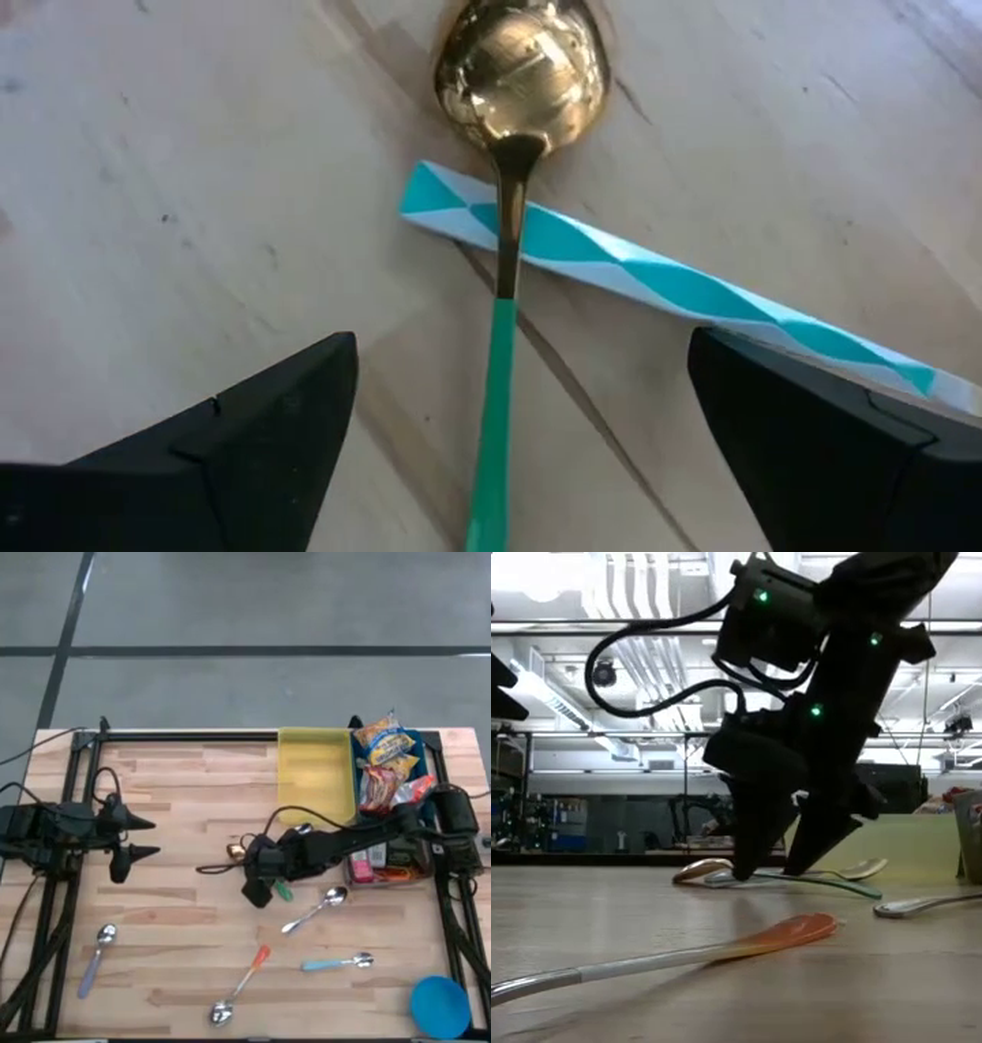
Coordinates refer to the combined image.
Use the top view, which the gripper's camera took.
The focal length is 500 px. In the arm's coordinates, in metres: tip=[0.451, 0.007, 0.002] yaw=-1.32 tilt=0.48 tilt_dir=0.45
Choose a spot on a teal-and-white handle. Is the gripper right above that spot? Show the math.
Teal-and-white handle: at (675, 289)
Spot straight below the gripper: (536, 356)
Offset right in the image ≈ 0.030 m
Offset up in the image ≈ 0.015 m
Image right, in the arm's axes = (cos(yaw), sin(yaw)) = (cos(-1.32), sin(-1.32)) = (0.248, -0.969)
Image up, in the arm's axes = (-sin(yaw), cos(yaw)) = (0.969, 0.248)
Move = offset right * image right + offset up * image up = 0.030 * (0.248, -0.969) + 0.015 * (0.969, 0.248) = (0.022, -0.025) m
Goal = tip + move = (0.451, 0.007) + (0.022, -0.025) = (0.473, -0.018) m
Distance to move = sqrt(0.022^2 + (-0.025)^2) = 0.033 m
Lined up (within 0.02 m)? 0.033 >= 0.02, so no
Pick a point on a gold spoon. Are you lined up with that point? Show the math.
Gold spoon: at (523, 66)
Spot straight below the gripper: (536, 356)
Offset right in the image ≈ -0.003 m
Offset up in the image ≈ 0.062 m
Image right, in the arm's axes = (cos(yaw), sin(yaw)) = (cos(-1.32), sin(-1.32)) = (0.248, -0.969)
Image up, in the arm's axes = (-sin(yaw), cos(yaw)) = (0.969, 0.248)
Move = offset right * image right + offset up * image up = -0.003 * (0.248, -0.969) + 0.062 * (0.969, 0.248) = (0.059, 0.018) m
Goal = tip + move = (0.451, 0.007) + (0.059, 0.018) = (0.510, 0.025) m
Distance to move = sqrt(0.059^2 + 0.018^2) = 0.062 m
Lined up (within 0.02 m)? 0.062 >= 0.02, so no
